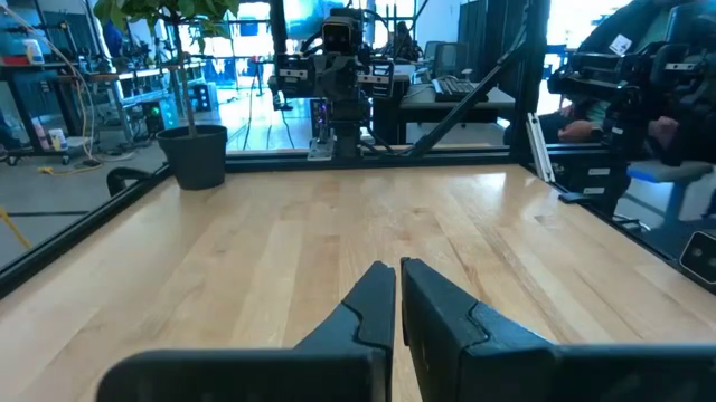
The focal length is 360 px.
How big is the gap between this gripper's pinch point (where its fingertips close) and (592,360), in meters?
0.076

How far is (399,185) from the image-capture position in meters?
0.645

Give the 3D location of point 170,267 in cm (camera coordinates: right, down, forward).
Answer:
(-22.1, 7.3, 41.9)

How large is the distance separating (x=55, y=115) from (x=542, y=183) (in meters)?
4.792

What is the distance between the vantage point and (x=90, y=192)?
295.6 centimetres

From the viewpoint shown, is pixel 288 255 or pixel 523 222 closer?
pixel 288 255

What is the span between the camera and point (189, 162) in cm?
61.9

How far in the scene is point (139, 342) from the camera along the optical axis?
31.0 centimetres

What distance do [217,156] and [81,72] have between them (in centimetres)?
413.6

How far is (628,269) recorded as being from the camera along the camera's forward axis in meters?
0.396

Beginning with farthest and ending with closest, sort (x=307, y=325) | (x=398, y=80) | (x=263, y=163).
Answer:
(x=398, y=80)
(x=263, y=163)
(x=307, y=325)

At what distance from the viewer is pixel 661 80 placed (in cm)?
67.0

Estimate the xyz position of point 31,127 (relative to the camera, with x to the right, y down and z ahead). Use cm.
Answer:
(-327.3, -76.7, 356.4)

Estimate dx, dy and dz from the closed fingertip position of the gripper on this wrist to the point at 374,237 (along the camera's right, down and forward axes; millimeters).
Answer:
(7, 24, 368)

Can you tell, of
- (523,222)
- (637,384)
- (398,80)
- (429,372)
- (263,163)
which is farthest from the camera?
(398,80)

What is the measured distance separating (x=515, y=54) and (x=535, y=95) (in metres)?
0.088

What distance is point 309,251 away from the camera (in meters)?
0.445

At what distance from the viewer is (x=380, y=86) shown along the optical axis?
0.550m

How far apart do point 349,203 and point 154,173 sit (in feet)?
1.277

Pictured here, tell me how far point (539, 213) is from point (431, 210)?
157mm

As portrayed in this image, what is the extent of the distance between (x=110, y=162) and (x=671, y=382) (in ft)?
14.855

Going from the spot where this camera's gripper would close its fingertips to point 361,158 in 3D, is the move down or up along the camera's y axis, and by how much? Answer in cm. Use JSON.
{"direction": "up", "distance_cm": 11.4}

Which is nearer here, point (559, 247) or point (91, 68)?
point (559, 247)

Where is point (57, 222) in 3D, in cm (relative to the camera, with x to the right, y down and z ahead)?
(-209.8, 12.5, 247.7)

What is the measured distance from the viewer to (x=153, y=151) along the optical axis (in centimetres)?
406.9

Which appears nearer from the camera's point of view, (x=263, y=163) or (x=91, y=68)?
(x=263, y=163)

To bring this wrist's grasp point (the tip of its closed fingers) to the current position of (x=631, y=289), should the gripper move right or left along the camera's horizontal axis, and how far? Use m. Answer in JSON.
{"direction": "right", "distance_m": 0.264}
